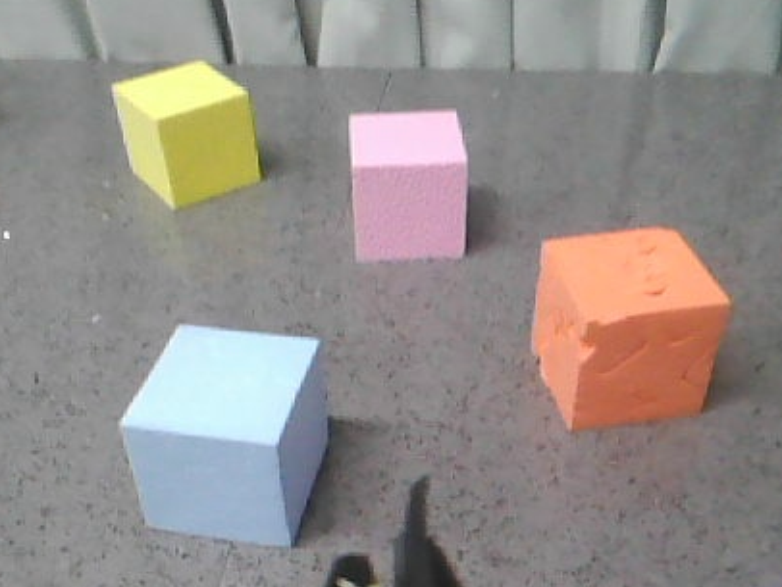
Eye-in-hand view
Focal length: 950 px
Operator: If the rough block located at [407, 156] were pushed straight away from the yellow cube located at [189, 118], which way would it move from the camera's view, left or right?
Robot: right
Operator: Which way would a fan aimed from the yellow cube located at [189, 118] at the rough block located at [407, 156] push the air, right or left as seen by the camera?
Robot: right
